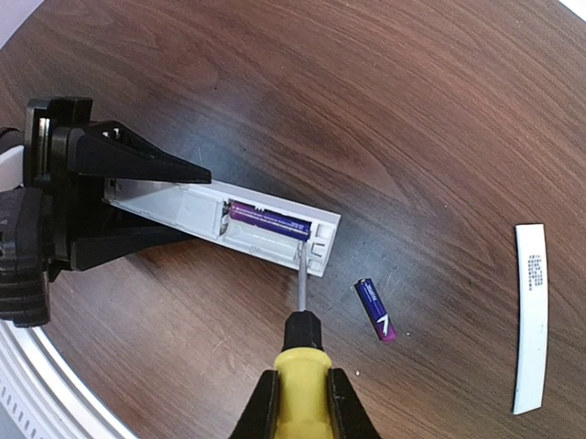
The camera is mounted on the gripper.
<question>From this vantage point, how far off is the surface at (458, 365)? Report lengths in m.</question>
<answer>0.184 meters.</answer>
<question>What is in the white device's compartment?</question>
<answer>a purple battery</answer>
<question>What's the camera's distance to the screwdriver @ (301, 359)? Report lengths in m.</question>
<answer>0.088 meters.</answer>
<question>Pick the farther one: the surface at (102, 16) or the surface at (534, 307).</question>
<answer>The surface at (102, 16).</answer>
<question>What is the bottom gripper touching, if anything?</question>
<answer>a yellow and black screwdriver</answer>
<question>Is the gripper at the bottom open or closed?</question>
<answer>closed on an object</answer>
<question>Length of the straight line joining the screwdriver @ (301, 359) and the surface at (446, 62)? Report lengths in m.</question>
<answer>0.271 meters.</answer>
